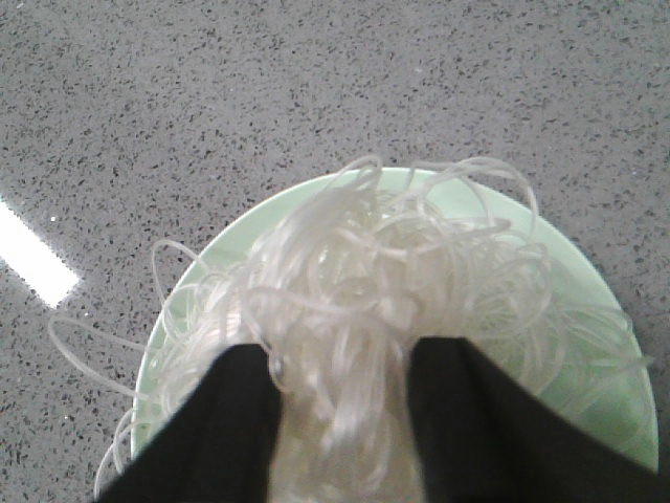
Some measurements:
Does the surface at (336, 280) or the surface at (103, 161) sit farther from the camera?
The surface at (103, 161).
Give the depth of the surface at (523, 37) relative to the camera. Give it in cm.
25.4 cm.
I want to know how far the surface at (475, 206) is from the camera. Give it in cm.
20.3 cm.
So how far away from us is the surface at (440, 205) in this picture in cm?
20.6 cm.
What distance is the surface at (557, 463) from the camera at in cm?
7.0 cm.
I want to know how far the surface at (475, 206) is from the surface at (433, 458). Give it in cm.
13.3 cm.
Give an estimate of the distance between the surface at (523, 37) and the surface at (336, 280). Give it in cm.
19.1 cm.
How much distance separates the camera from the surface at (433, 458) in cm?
8.6 cm.
